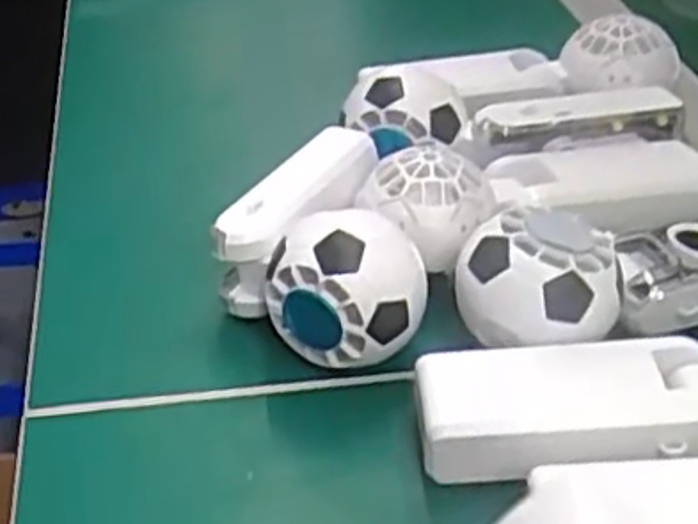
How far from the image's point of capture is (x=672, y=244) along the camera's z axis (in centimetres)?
45.4

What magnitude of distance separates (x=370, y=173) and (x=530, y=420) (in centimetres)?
16.1

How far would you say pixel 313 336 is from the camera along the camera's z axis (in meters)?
0.411

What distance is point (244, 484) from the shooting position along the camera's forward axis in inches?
15.24

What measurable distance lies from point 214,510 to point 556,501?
0.489 ft

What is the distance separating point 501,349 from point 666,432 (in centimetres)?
6.4

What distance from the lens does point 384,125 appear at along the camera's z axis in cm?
50.2

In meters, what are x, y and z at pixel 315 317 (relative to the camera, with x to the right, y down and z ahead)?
(-0.013, 0.021, 0.408)

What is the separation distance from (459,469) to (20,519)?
0.171 m

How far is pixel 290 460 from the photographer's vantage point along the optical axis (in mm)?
393

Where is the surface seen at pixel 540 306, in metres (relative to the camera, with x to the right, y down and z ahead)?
(0.071, 0.016, 0.398)

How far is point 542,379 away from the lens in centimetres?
38.7

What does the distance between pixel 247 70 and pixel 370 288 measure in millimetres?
556

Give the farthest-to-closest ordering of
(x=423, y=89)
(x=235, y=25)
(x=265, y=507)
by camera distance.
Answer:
1. (x=235, y=25)
2. (x=423, y=89)
3. (x=265, y=507)

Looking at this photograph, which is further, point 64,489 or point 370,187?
point 370,187

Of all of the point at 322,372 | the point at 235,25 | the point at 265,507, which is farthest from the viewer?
the point at 235,25

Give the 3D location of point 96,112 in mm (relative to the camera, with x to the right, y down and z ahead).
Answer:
(-215, -127, 864)

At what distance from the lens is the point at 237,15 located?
0.853 meters

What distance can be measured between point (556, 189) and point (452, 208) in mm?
59

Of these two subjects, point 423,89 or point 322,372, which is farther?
point 423,89

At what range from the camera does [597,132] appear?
521mm

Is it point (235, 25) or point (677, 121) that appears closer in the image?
point (677, 121)

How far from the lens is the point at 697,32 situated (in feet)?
2.724
